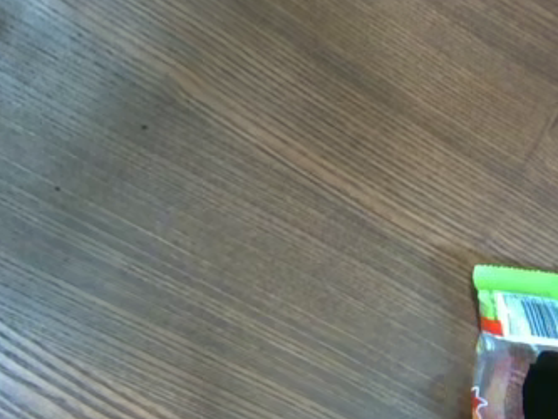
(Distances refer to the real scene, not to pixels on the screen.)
As the crow flies, pixel (81, 305) to pixel (155, 183) is 6.3 cm.
The range from the camera to pixel (193, 233) is 24.3 cm.
As far as I can tell, pixel (253, 307) is 24.7 cm from the camera.
The z-distance from the camera to pixel (106, 39) is 23.6 cm.
distance from pixel (193, 233) to pixel (153, 374) is roughly 6.5 cm
As far as I can tell, pixel (153, 374) is 24.2 cm from the camera.
The picture puts pixel (81, 305) at a depth of 23.7 cm.
